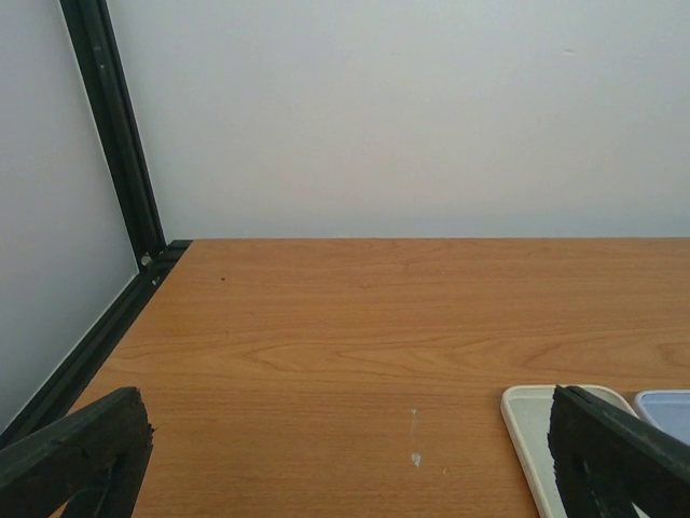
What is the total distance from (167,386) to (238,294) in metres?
0.120

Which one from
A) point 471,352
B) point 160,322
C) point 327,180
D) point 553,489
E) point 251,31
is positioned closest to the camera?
point 553,489

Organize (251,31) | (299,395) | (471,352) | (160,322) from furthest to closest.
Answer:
(251,31) > (160,322) > (471,352) > (299,395)

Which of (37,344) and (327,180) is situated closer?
(37,344)

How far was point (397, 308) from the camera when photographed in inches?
14.50

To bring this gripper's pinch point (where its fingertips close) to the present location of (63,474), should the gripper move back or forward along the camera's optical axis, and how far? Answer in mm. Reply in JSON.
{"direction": "back", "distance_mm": 27}

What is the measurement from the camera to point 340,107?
0.450 meters

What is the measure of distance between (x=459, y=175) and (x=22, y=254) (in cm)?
43.2

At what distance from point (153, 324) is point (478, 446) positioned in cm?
26.6

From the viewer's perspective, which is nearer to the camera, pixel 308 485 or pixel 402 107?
pixel 308 485

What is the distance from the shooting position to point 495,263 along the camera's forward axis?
1.422 ft

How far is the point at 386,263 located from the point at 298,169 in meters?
0.152

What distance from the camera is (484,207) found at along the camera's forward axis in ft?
1.652

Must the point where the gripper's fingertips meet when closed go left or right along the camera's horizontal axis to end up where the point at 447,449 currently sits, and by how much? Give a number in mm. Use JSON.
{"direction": "right", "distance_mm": 60}

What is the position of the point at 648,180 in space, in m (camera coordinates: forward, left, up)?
(0.484, -0.356, 0.092)

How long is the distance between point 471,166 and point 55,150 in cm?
42.0

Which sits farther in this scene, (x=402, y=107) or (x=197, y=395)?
(x=402, y=107)

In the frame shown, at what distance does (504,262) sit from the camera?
435 mm

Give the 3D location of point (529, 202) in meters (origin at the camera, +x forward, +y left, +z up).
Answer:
(0.499, -0.224, 0.069)

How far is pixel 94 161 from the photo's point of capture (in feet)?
1.428

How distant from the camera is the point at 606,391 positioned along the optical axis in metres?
0.267

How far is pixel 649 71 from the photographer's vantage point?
1.400 feet

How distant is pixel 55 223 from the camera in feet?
1.248

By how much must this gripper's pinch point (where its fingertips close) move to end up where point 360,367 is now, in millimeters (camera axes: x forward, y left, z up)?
(209, -12, -42)

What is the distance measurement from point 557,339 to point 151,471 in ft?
0.970

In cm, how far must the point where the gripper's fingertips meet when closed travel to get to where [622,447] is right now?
5.2

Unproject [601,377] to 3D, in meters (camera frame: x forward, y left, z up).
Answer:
(0.291, -0.181, -0.082)
